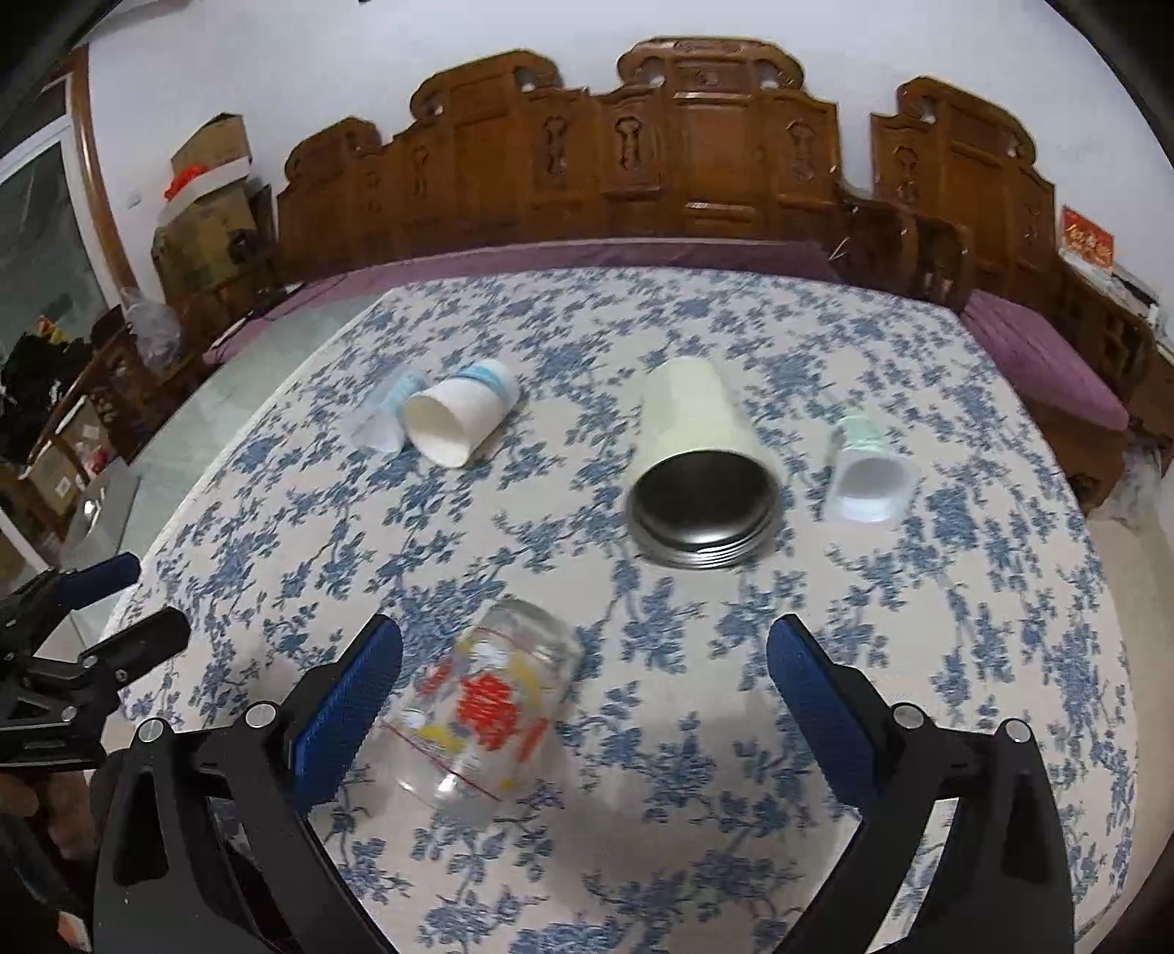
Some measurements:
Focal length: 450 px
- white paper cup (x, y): (459, 423)
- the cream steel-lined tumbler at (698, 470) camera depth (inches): 11
